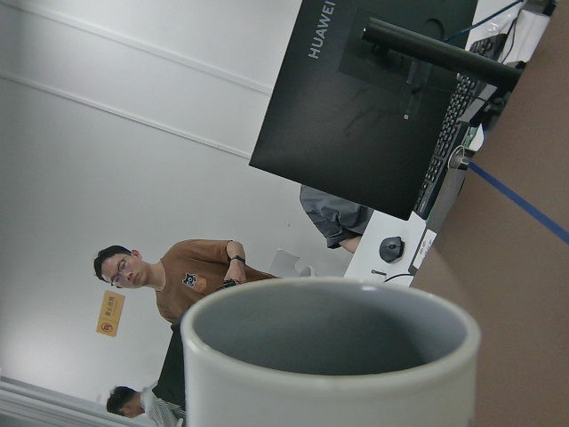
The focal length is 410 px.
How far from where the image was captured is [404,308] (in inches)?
5.82

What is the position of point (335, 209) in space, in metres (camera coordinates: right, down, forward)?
(0.199, -0.010, 1.632)

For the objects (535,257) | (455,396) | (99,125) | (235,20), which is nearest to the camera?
(455,396)

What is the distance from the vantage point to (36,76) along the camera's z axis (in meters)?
2.445

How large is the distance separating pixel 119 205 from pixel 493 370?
2.675 m

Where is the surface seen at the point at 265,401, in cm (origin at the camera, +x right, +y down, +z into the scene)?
(-0.5, 4.3, 9.3)

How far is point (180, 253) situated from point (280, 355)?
1984 millimetres

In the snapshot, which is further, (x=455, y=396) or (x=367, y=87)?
(x=367, y=87)

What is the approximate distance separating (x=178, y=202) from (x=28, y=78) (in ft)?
3.756

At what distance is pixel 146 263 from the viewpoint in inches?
84.33

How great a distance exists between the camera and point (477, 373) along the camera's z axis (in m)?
0.496

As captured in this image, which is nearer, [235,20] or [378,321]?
[378,321]

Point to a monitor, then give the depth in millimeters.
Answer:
(372, 99), 739 millimeters

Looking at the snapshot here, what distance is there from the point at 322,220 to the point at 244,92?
1.158m

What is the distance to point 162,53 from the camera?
2414 millimetres

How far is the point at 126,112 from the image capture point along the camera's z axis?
2536 millimetres

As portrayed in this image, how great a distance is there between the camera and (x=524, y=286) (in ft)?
1.532

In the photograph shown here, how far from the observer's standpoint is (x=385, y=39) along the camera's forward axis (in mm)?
665
